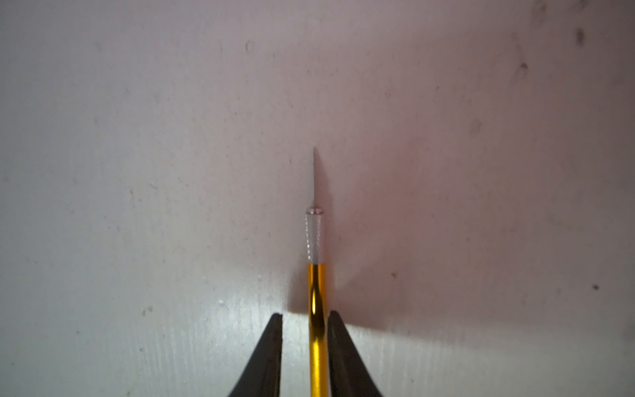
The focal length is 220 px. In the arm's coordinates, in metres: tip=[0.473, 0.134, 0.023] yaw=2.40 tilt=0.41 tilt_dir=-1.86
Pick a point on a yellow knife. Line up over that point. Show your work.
Yellow knife: pixel (317, 285)
Going straight down, the gripper lands at: (310, 317)
Error right in the picture: about 0.003 m
Error up in the picture: about 0.015 m
Picture right, in the arm's axes = (cos(yaw), sin(yaw)) = (cos(2.40), sin(2.40)) = (-0.737, 0.675)
Picture up, in the arm's axes = (-sin(yaw), cos(yaw)) = (-0.675, -0.737)
Move = error right * picture right + error up * picture up = 0.003 * (-0.737, 0.675) + 0.015 * (-0.675, -0.737) = (-0.012, -0.009) m
New position = tip + move = (0.473, 0.134) + (-0.012, -0.009) = (0.461, 0.125) m
Length of the move = sqrt((-0.012)^2 + (-0.009)^2) = 0.015 m
Lined up before moving (within 0.02 m)? 0.015 < 0.02, so yes
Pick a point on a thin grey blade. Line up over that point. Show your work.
Thin grey blade: pixel (314, 175)
Going straight down, the gripper lands at: (310, 317)
Error right in the picture: about 0.001 m
Error up in the picture: about 0.059 m
Picture right, in the arm's axes = (cos(yaw), sin(yaw)) = (cos(2.40), sin(2.40)) = (-0.737, 0.675)
Picture up, in the arm's axes = (-sin(yaw), cos(yaw)) = (-0.675, -0.737)
Move = error right * picture right + error up * picture up = 0.001 * (-0.737, 0.675) + 0.059 * (-0.675, -0.737) = (-0.041, -0.043) m
New position = tip + move = (0.473, 0.134) + (-0.041, -0.043) = (0.432, 0.091) m
Length of the move = sqrt((-0.041)^2 + (-0.043)^2) = 0.059 m
Lined up before moving (within 0.02 m)? 0.059 >= 0.02, so no
